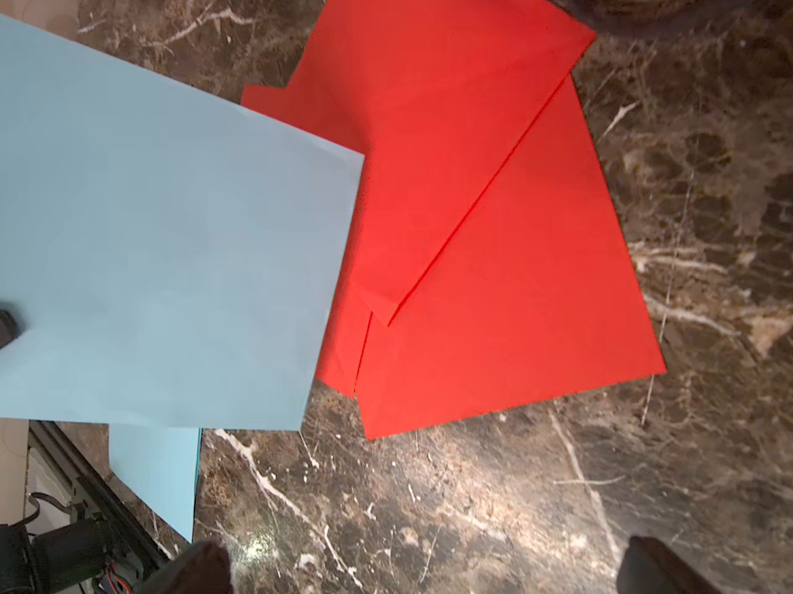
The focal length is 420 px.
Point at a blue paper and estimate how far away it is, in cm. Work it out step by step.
Location: (150, 220)
Opposite edges: (127, 422), (169, 79)
Span in the image = sqrt((169 - 127)^2 + (422 - 79)^2) = 346 px
Real span ≈ 18.4 cm
Depth = focal length * real span / span in the image = 420 * 18.4 / 346 = 22.3 cm
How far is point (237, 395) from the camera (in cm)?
28.2
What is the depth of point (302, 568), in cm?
33.0
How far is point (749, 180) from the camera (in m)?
0.18
